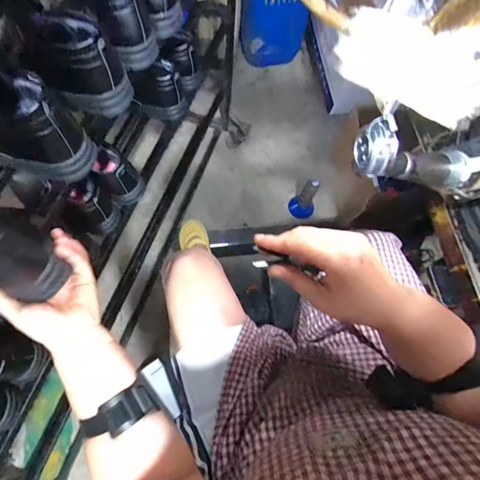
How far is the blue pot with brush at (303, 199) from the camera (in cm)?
129.6
